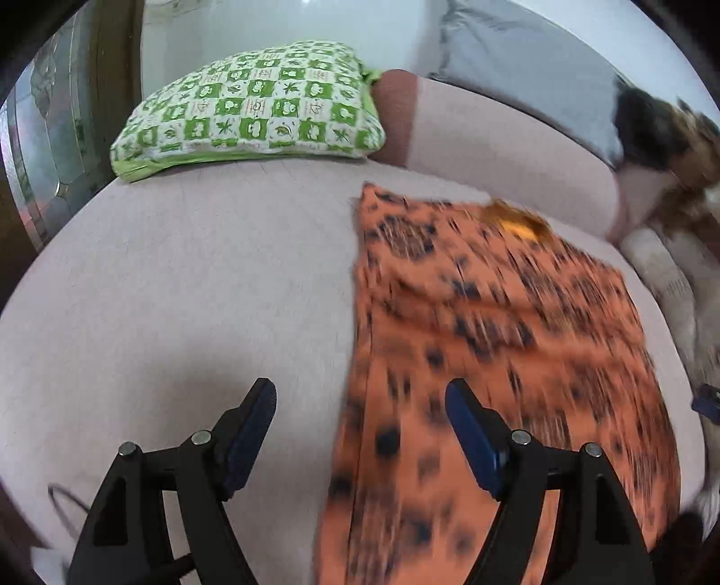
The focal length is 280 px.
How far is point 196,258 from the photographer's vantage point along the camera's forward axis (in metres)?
0.260

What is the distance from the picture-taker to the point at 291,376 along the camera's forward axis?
19.7cm

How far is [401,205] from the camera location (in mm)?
326

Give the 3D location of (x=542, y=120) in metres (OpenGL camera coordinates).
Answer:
(0.455, 0.461, -0.450)

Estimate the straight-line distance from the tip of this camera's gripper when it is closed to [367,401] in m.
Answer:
0.048

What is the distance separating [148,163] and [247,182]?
0.209 meters

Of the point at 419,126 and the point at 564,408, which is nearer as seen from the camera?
the point at 564,408

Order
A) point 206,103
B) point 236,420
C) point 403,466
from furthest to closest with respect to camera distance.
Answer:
point 206,103
point 403,466
point 236,420

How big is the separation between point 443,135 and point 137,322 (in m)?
0.582

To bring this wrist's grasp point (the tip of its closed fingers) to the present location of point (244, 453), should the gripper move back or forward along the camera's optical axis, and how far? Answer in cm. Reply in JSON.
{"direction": "back", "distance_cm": 5.7}

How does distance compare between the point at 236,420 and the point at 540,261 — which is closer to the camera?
the point at 236,420

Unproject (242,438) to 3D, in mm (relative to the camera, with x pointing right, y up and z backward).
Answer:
(-36, -41, -74)

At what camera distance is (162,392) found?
16.7 cm

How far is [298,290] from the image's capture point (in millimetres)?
252

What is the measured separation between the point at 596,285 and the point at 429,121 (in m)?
0.428

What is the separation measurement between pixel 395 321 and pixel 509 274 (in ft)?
0.542

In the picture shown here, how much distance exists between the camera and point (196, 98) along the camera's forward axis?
29.4cm

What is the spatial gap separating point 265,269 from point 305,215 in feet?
0.357

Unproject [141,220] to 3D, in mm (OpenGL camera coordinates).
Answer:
(-315, 126, -294)

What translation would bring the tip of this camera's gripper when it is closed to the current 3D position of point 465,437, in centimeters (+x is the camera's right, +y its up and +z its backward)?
(3.8, -1.1, 4.6)

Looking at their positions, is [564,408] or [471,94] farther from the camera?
[471,94]

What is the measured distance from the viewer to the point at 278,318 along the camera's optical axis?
0.229 metres

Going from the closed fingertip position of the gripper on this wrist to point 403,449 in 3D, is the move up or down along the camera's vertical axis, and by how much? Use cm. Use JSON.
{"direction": "down", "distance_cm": 5.1}

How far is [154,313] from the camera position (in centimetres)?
20.9

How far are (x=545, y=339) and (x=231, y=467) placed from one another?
27.6 centimetres

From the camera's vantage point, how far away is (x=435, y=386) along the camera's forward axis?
182mm

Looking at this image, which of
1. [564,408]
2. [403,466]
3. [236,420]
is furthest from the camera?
[564,408]
